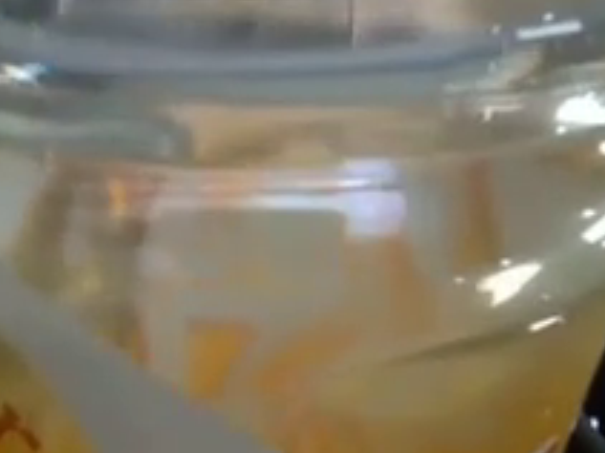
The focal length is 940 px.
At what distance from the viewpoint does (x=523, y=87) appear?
70 millimetres

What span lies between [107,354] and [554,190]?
1.34 inches

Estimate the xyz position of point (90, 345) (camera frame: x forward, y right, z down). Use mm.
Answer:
(61, -14, 8)

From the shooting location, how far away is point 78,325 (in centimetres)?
6.1

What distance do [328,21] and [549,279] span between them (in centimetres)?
2.4

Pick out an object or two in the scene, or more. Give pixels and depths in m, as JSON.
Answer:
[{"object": "bottle", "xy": [216, 371], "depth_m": 0.062}]

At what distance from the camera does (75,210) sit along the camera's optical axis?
61 mm

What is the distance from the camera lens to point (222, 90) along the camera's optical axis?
2.48 inches

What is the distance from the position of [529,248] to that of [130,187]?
2.8 cm

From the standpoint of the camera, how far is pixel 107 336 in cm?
6.1

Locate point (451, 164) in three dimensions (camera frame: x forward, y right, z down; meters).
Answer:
(0.066, 0.010, -0.004)

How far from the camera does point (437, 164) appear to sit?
0.066 metres

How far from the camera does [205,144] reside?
6.2cm

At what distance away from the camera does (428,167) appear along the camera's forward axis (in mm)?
66
